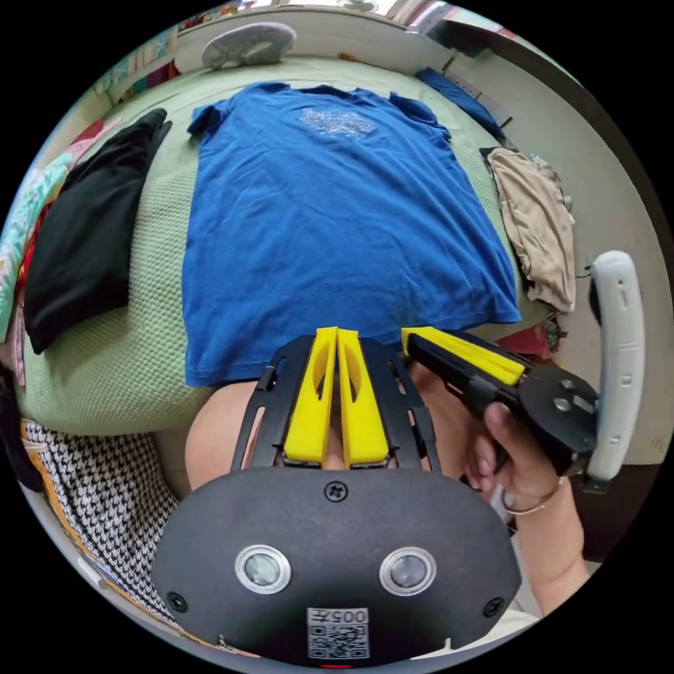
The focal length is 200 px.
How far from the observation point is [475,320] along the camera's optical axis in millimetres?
235

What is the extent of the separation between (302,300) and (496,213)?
410 mm

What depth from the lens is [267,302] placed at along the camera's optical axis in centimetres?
16.8

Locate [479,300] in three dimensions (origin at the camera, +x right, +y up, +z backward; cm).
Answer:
(18.9, 5.6, -22.5)

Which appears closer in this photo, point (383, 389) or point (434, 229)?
point (383, 389)

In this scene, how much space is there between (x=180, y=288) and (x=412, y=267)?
0.812 feet

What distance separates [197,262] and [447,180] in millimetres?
370

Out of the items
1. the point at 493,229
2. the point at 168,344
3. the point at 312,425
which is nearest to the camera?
the point at 312,425

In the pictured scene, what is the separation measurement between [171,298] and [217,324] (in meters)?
0.068

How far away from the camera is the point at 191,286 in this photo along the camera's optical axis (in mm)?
153

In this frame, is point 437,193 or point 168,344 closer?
point 168,344

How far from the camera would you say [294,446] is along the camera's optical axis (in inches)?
2.47

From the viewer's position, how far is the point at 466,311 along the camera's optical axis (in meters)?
0.225

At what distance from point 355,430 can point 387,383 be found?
0.028 m

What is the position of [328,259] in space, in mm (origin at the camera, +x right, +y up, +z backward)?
(-11, 79, -182)

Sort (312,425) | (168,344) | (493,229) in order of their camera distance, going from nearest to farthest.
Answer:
(312,425) → (168,344) → (493,229)

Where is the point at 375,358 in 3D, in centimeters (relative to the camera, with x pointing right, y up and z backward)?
(1.8, -0.9, -10.2)

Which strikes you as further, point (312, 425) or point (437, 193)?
point (437, 193)

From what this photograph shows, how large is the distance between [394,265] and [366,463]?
18.8 cm

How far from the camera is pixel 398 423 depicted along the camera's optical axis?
7.1 cm

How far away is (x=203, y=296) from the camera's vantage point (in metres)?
0.156

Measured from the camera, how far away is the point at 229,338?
161mm

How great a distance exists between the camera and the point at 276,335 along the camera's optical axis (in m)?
0.172
